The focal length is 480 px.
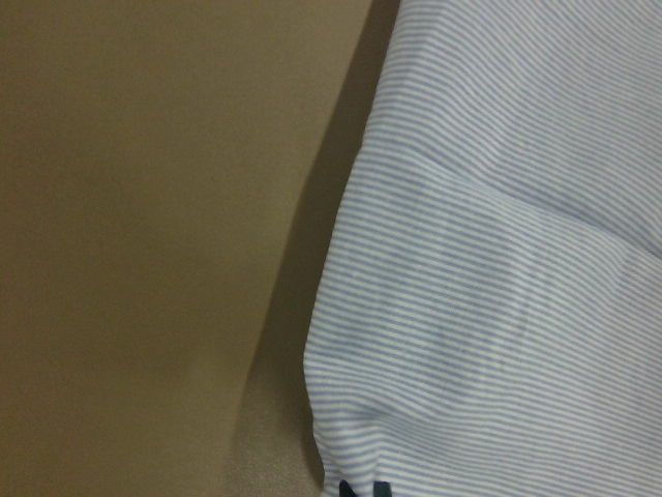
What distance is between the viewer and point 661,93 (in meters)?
0.200

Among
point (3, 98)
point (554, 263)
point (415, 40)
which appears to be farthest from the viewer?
point (554, 263)

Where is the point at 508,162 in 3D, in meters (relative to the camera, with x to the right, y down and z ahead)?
(0.065, -0.033, 0.176)

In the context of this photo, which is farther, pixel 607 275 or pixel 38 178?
pixel 607 275

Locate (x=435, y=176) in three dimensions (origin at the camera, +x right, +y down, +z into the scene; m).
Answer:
(0.034, -0.024, 0.157)

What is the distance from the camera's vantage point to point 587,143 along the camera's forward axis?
0.632 ft

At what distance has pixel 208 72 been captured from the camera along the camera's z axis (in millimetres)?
156

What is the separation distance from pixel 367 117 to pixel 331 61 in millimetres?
23

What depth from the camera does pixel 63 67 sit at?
142 mm

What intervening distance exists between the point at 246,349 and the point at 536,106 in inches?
5.51

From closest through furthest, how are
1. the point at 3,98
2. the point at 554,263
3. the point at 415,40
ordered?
the point at 3,98
the point at 415,40
the point at 554,263

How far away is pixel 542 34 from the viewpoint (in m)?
0.183

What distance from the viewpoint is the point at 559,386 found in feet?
0.600

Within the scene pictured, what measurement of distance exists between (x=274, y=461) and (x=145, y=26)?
0.492 ft

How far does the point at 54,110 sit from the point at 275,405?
0.117m

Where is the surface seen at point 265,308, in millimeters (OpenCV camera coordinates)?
(-23, 19, 165)

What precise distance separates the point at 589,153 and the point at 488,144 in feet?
0.171

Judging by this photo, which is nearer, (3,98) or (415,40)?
(3,98)

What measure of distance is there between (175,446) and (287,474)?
4.1 centimetres

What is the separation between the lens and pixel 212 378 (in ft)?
0.528

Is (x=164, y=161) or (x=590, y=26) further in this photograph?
(x=590, y=26)

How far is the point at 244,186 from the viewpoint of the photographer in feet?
0.527

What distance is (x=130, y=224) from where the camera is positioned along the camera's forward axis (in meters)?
0.151
